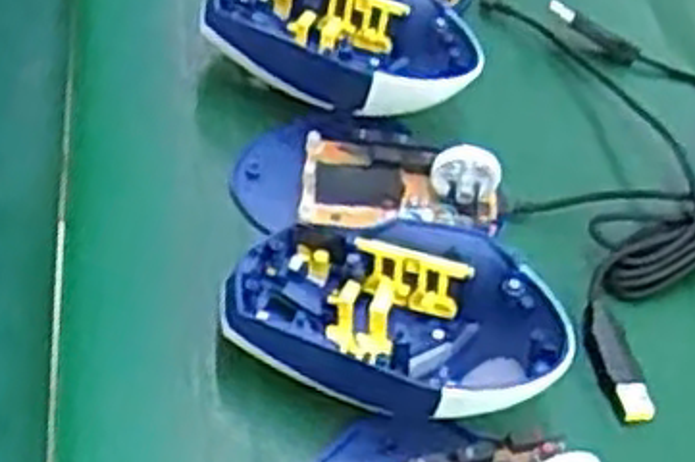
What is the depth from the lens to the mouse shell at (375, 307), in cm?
42.9
